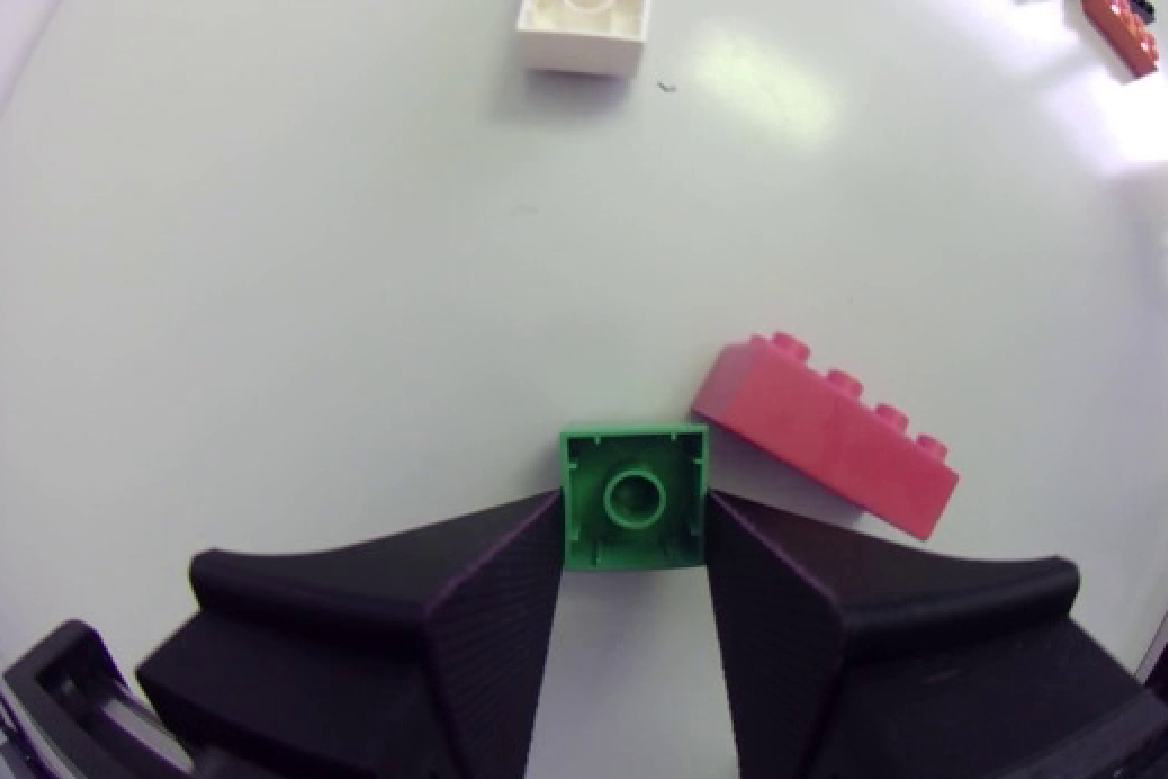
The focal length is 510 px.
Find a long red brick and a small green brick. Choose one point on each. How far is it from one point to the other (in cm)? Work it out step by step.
Long red brick: at (822, 433), depth: about 10.2 cm
Small green brick: at (635, 489), depth: about 10.5 cm
Difference in the image plane: about 4.1 cm
Depth difference = 10.5 - 10.2 = 0.3 cm
Total distance = sqrt(difference in the image plane^2 + depth difference^2) = sqrt(4.1^2 + 0.3^2) = 4.1 cm
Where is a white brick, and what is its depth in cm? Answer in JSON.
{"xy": [581, 28], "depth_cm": 10.3}
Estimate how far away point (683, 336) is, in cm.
13.0
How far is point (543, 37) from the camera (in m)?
0.105
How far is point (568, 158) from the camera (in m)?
0.126
